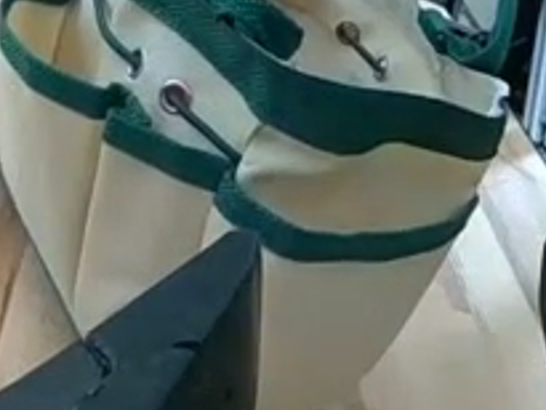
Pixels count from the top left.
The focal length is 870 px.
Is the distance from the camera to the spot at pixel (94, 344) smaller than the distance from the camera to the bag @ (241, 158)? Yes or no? yes
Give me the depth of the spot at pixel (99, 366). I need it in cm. 7.4 cm
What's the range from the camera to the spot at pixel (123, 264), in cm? 26.9 cm
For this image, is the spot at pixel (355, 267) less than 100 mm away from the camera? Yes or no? no
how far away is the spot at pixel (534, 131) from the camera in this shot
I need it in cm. 68.8 cm
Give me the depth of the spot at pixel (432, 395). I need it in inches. 14.6 in
